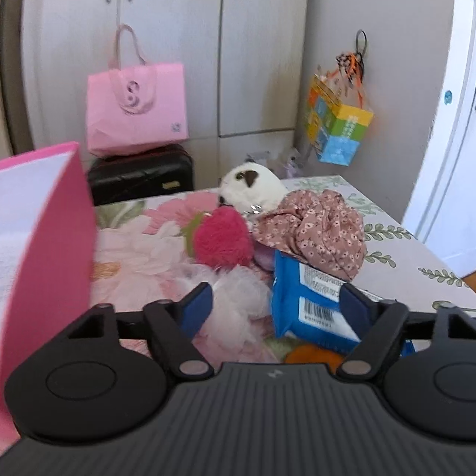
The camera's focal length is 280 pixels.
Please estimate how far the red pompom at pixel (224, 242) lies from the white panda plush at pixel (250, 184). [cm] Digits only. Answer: 8.3
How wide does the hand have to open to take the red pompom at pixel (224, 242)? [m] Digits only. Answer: 0.048
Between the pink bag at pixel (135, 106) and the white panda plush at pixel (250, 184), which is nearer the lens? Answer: white panda plush
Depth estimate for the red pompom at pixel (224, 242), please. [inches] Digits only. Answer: 8.9
